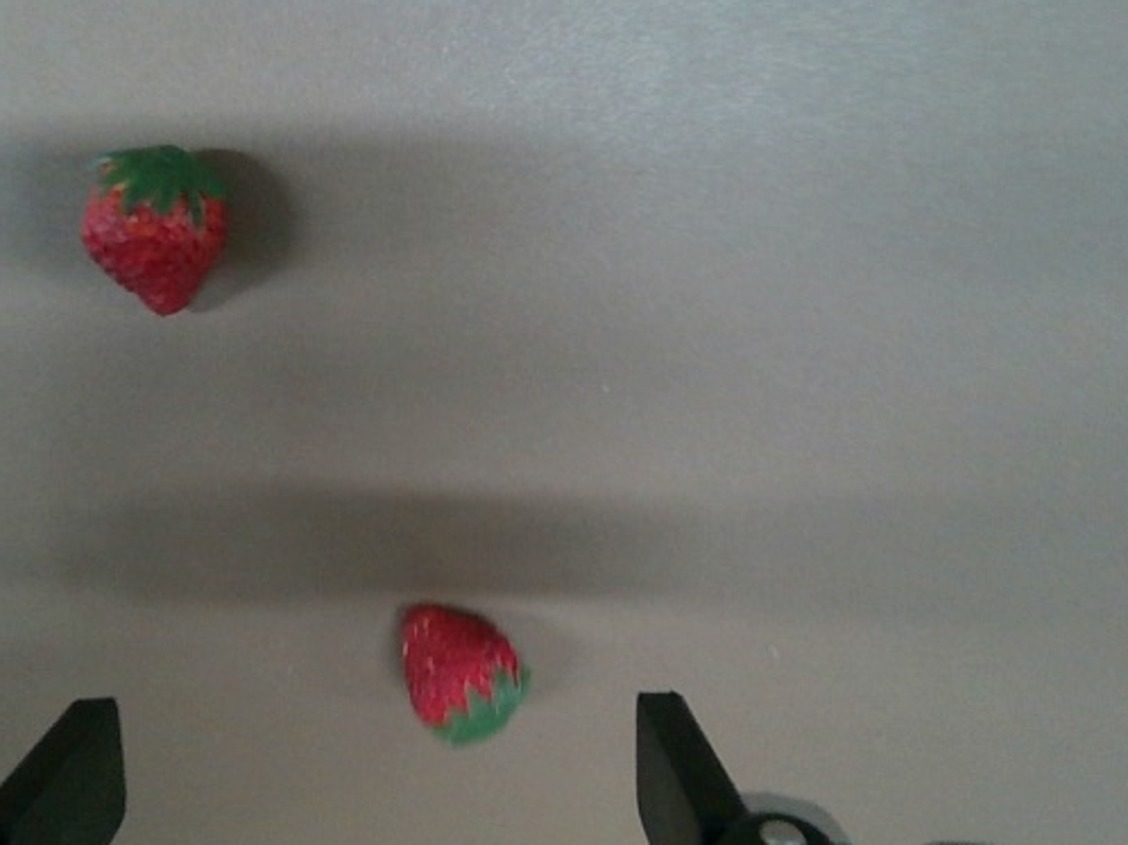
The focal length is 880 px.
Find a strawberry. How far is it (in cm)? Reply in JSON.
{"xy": [152, 227], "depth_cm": 19.1}
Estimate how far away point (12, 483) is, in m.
0.235
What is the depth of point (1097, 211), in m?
0.203
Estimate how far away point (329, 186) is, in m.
0.208
